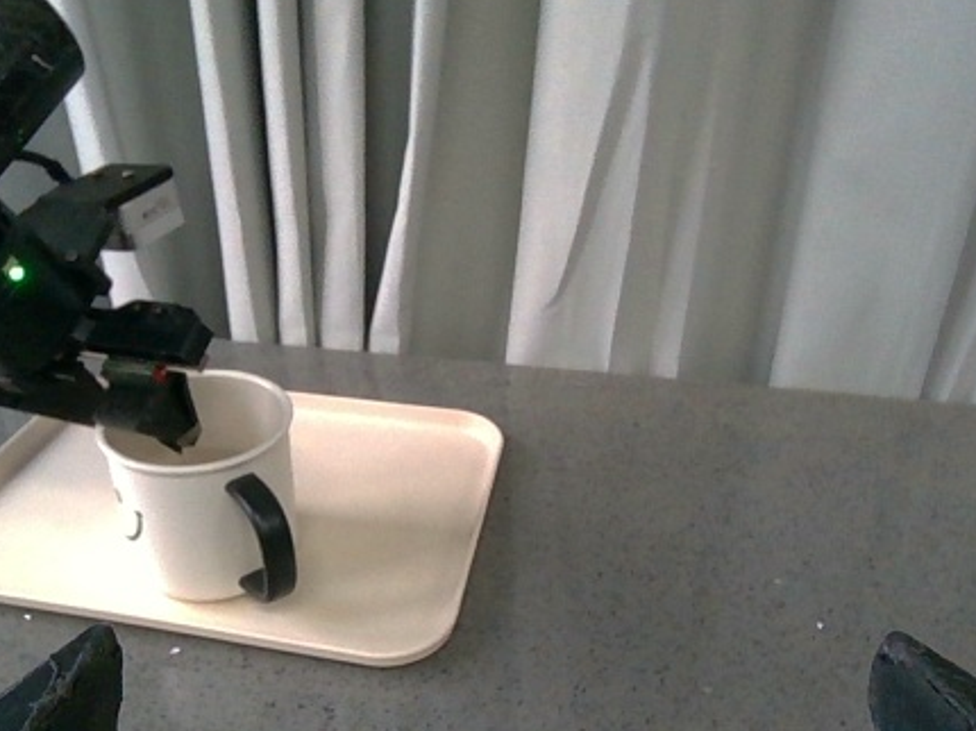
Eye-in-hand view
[request] camera to the mug at (x=207, y=509) distance pls
1. 87.8cm
2. 186.6cm
3. 41.3cm
[reply] 3
[request] After a 50cm push forward along its pointing axis, is the end effector still shy of the handle at (x=268, y=584)?
1. Yes
2. No
[reply] 2
[request] How much lateral travel brings the tool tip in line with the handle at (x=268, y=584)?
1. right: 8.0cm
2. left: 8.0cm
[reply] 2
[request] Say whether the arm needs to shift left or right to align with the mug at (x=207, y=509).
1. left
2. right
[reply] 1
